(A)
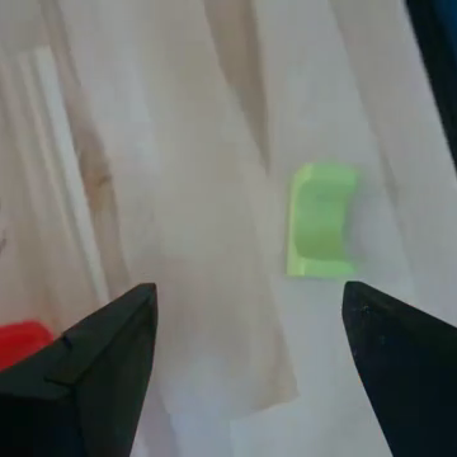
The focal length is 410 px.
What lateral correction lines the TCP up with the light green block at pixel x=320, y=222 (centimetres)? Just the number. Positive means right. +4.9
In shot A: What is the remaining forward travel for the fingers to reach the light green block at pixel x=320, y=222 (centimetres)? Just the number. 13.4
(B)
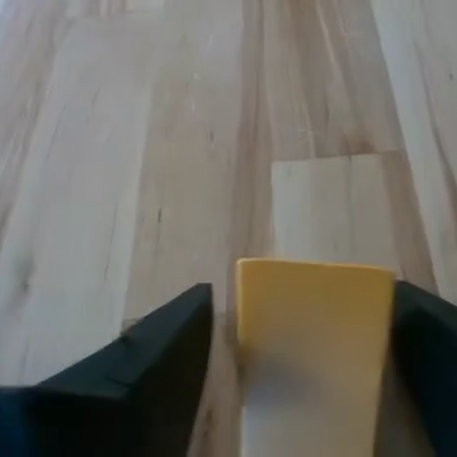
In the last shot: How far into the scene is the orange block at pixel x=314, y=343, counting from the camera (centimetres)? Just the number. 8.2
